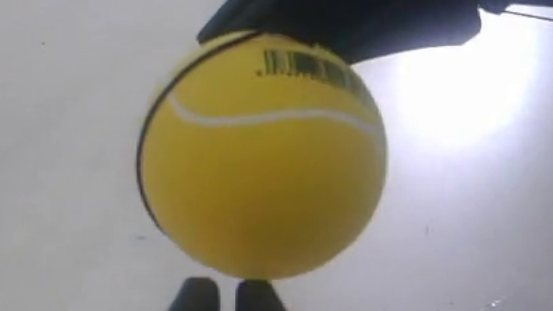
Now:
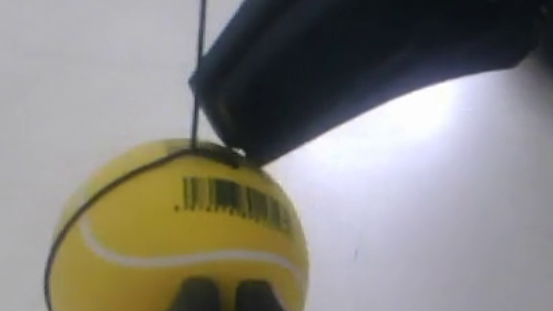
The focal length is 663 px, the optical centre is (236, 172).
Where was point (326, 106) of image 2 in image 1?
moved
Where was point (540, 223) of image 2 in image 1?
out of view
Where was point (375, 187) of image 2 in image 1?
[447, 171]
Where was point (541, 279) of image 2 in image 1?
out of view
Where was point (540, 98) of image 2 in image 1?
out of view
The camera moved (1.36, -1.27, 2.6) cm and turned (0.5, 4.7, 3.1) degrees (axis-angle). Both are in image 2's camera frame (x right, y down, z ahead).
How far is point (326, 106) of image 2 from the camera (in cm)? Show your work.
In image 1: it moved, so can't triangulate
Estimated depth ≈ 13.6 cm
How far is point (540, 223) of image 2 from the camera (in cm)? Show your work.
In image 1: out of view, so can't triangulate
Estimated depth ≈ 40.0 cm
